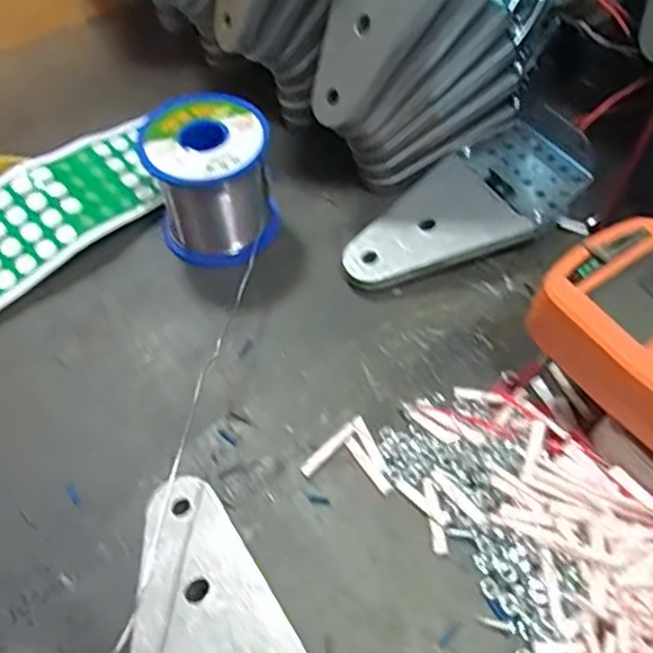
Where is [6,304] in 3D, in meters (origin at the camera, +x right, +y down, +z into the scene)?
(-0.168, -0.012, 0.342)

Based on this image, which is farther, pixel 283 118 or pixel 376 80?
pixel 283 118

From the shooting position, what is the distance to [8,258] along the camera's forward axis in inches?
13.65

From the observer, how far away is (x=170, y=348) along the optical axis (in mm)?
331

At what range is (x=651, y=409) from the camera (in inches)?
9.20

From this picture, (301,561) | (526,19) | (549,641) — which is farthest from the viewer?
(526,19)

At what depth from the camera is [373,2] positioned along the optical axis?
0.312 meters

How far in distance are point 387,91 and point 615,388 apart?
0.594ft

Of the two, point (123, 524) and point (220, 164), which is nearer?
point (123, 524)

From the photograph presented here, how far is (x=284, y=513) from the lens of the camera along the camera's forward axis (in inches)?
10.97

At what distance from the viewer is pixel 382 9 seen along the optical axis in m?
0.311

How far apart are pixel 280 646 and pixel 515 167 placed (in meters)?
0.270

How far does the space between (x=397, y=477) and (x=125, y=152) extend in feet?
0.834

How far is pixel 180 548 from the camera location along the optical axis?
258mm

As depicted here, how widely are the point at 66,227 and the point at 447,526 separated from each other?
249 millimetres

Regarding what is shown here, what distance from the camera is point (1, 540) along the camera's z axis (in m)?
0.277

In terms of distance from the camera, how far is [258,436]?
301 millimetres

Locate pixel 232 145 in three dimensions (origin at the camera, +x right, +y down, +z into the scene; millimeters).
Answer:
(-47, -89, 323)

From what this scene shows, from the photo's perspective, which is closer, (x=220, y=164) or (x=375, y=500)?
(x=375, y=500)

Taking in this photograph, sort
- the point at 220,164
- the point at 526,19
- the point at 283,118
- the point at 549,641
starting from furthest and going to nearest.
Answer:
the point at 283,118 → the point at 526,19 → the point at 220,164 → the point at 549,641

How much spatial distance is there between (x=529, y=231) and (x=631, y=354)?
0.412 feet

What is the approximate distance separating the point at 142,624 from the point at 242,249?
7.75 inches

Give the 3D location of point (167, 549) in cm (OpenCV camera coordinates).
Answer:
(-6.3, 8.9, 25.8)
